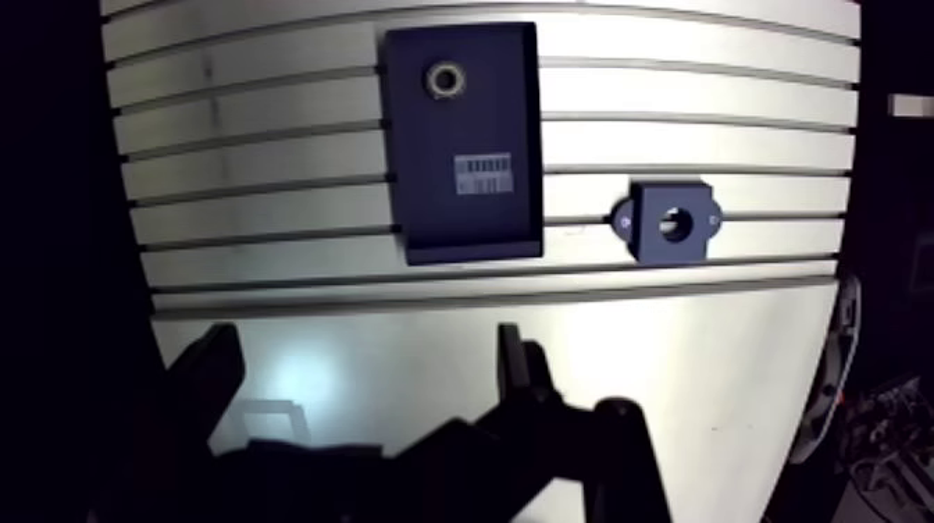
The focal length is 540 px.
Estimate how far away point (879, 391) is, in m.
1.699
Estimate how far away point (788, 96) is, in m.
0.448
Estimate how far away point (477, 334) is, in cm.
53.1
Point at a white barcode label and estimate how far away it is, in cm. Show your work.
Position in the image: (481, 170)
Endpoints: (455, 175), (512, 172)
Size in the image = sqrt((512 - 455)**2 + (175 - 172)**2) = 57 px
Real size ~ 5.1 cm
Distance = focal length * real size / size in the image = 540 * 5.1 / 57 = 48.3 cm
